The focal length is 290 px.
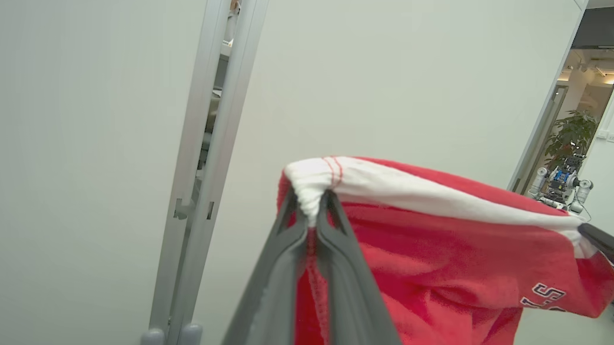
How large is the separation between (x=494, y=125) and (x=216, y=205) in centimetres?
78.7

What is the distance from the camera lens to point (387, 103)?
61.3 cm

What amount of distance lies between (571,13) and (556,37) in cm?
9.8

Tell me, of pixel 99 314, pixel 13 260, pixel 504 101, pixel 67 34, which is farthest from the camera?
pixel 504 101

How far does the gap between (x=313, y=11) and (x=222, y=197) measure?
349 millimetres

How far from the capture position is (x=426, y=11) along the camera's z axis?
58.8 cm

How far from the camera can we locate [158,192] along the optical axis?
44.8 centimetres

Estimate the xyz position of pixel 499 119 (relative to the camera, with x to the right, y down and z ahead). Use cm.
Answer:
(55.1, -15.3, 83.0)

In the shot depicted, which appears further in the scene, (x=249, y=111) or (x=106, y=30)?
(x=249, y=111)

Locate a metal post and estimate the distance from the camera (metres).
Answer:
[223, 150], 0.478 metres

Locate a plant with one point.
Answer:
(569, 136)

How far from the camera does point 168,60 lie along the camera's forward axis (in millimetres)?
400

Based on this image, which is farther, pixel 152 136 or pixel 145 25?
pixel 152 136

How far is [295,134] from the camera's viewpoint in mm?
531

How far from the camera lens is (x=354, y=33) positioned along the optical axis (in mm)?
524

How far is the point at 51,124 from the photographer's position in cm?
35.7

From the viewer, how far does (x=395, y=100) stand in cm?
62.1

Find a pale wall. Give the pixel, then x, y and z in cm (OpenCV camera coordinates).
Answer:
(70, 150), at (-32.2, -3.0, 37.6)

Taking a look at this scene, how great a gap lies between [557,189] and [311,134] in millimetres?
3104

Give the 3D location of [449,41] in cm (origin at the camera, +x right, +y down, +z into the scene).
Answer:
(31.5, -29.1, 64.2)
